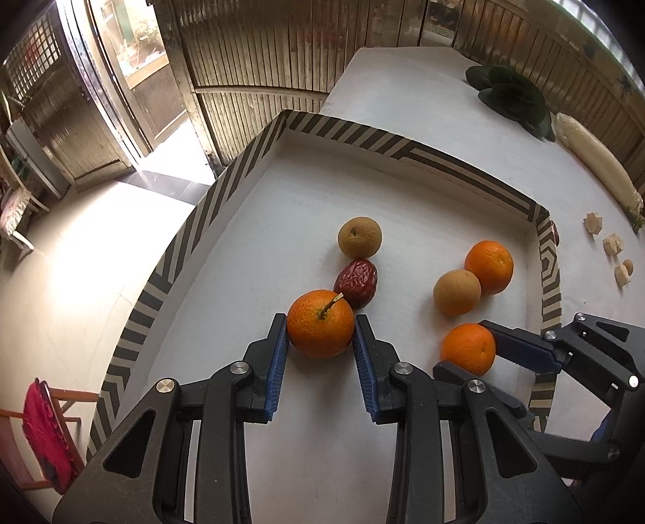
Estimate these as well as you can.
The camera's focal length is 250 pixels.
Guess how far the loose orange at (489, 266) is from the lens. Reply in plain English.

I'd say 4.7 inches.

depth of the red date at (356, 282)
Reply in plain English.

4.8 inches or so.

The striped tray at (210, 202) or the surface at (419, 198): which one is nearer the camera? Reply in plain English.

The striped tray at (210, 202), I think.

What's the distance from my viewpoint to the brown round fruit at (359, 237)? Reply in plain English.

I'd estimate 5.1 inches.

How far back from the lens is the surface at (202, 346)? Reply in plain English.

That's 4.9 inches.

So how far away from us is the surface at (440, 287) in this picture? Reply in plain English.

Maybe 4.9 inches.

